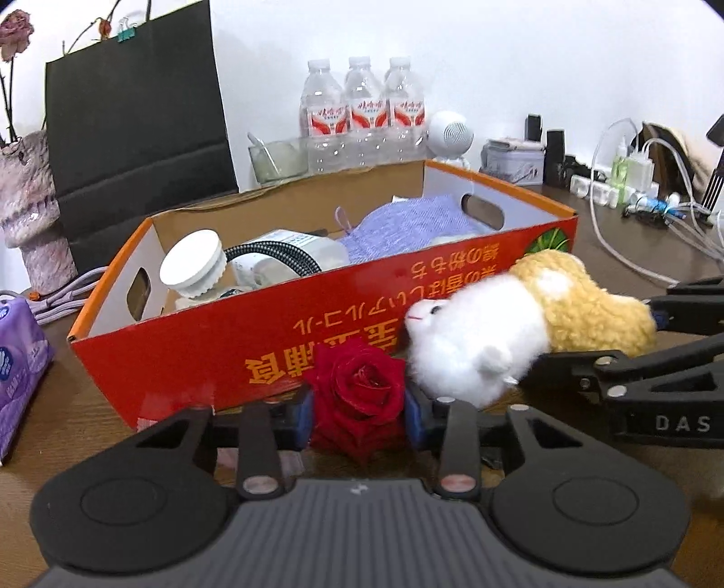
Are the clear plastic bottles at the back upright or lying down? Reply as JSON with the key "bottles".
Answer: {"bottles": "upright"}
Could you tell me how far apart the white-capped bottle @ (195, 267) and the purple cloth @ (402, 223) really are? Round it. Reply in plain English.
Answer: I'd say 19 cm.
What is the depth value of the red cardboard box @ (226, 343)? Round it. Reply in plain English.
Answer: 15 cm or so.
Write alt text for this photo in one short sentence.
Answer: Black robot grippers reach toward a red rose and a plush toy in front of an open cardboard box on a table.
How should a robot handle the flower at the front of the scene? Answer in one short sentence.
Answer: Grip it gently so the petals don't get crushed.
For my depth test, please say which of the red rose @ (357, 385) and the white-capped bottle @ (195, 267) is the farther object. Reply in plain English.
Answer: The white-capped bottle, I'd say.
